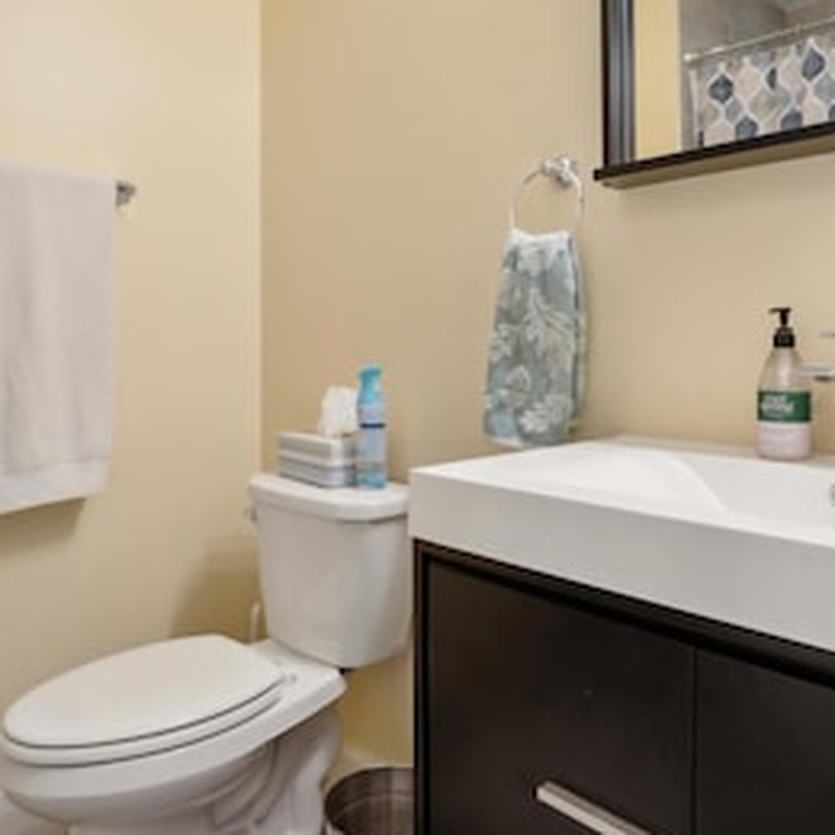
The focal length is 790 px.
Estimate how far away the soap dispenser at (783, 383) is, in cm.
102.0
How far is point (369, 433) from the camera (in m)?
1.47
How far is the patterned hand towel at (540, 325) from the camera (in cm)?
128.8
